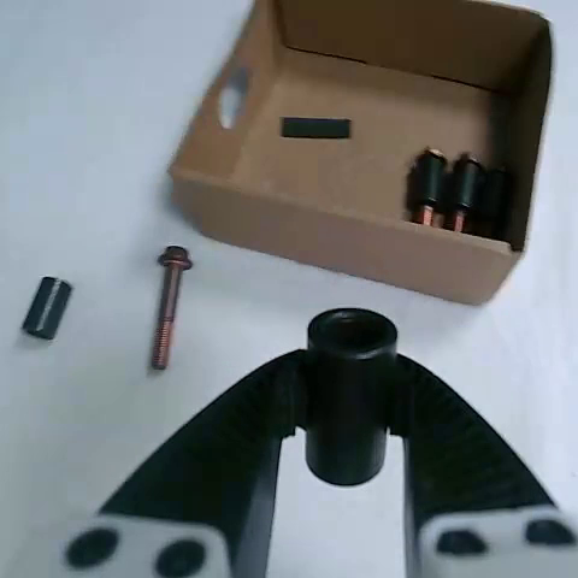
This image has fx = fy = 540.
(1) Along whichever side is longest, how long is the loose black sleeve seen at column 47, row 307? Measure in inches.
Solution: 1.4
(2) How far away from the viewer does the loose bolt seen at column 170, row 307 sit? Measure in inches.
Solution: 12.5
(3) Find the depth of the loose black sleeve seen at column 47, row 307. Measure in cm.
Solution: 31.1
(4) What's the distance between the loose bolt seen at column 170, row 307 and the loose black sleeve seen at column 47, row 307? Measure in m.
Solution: 0.068
